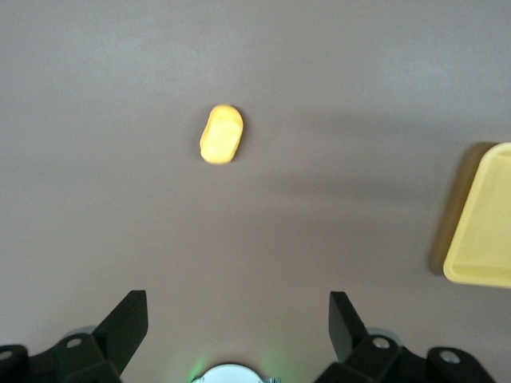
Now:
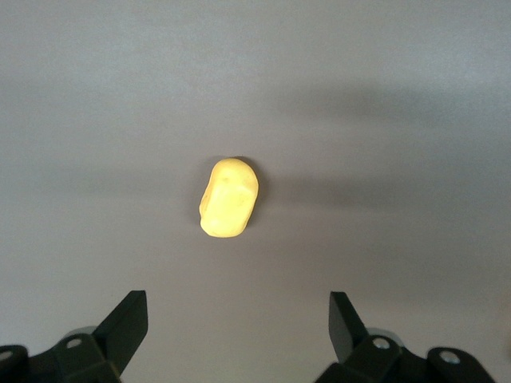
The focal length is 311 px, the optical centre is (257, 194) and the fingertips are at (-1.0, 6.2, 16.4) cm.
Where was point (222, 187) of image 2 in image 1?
[217, 123]
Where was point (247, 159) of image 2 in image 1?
[236, 107]
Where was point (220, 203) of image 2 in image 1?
[216, 134]
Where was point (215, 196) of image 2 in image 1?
[212, 130]
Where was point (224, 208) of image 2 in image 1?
[219, 138]
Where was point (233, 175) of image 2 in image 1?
[226, 114]
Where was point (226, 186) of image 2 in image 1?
[220, 122]
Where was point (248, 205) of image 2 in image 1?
[236, 136]
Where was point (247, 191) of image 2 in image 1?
[236, 126]
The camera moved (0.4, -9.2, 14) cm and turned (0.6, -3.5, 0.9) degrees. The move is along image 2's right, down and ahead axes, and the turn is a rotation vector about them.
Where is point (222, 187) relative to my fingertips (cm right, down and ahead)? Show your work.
Match in image 1: (217, 123)
Lens distortion: small
With the camera's turn undone = (217, 123) rotated by (-0.6, 3.5, -0.9) degrees = (235, 127)
Shift in y = 127 - 187 = -60 px
Pixels from centre = 127 - 194 = -67 px
Depth = (focal length · move down - pixels from centre · move ahead) / shift = (311 · (-9.2) - (-67) · 14) / (-60) = (-2861.2 - (-938)) / (-60) = -1923.2 / (-60) = 32.1 cm
Right of the camera = (x - centre x) · depth / focal length = (222 - 257) · 32.1 / 311 = -3.6 cm
Down from the camera = (y - centre y) · depth / focal length = (187 - 194) · 32.1 / 311 = -0.7 cm
From the fingertips = (right, down, depth) - fingertips = (-3.6, -0.7, 32.1) - (-1.0, 6.2, 16.4) = (-2.6, -6.9, 15.7) cm
Would closing now pinch that exact spot? no
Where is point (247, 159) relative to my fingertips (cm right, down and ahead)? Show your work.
Match in image 1: (236, 107)
Lens distortion: small
With the camera's turn undone = (236, 107) rotated by (-0.6, 3.5, -0.9) degrees = (254, 111)
Shift in y = 111 - 159 = -48 px
Pixels from centre = 111 - 194 = -83 px
Depth = (focal length · move down - pixels from centre · move ahead) / shift = (311 · (-9.2) - (-83) · 14) / (-48) = (-2861.2 - (-1162)) / (-48) = -1699.2 / (-48) = 35.4 cm
Right of the camera = (x - centre x) · depth / focal length = (247 - 257) · 35.4 / 311 = -1.1 cm
Down from the camera = (y - centre y) · depth / focal length = (159 - 194) · 35.4 / 311 = -4.0 cm
From the fingertips = (right, down, depth) - fingertips = (-1.1, -4.0, 35.4) - (-1.0, 6.2, 16.4) = (-0.1, -10.2, 19.0) cm
Would closing now pinch that exact spot? no
